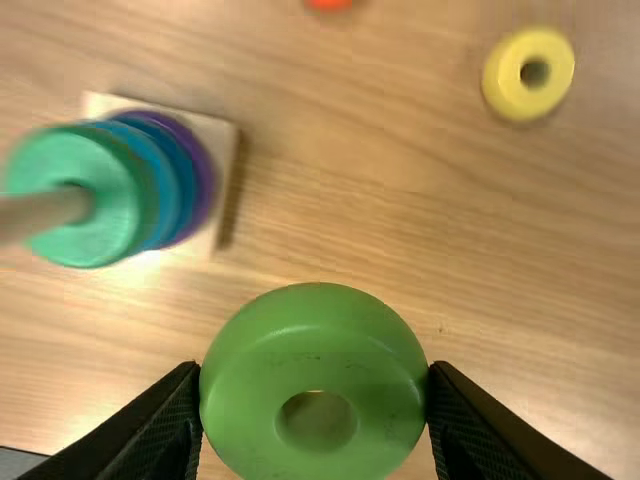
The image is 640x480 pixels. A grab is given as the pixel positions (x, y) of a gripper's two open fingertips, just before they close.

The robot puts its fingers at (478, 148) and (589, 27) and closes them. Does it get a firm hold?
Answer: Yes

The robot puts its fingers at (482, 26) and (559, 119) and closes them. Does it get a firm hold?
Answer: Yes

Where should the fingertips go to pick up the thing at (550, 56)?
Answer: [[509, 16], [527, 135]]

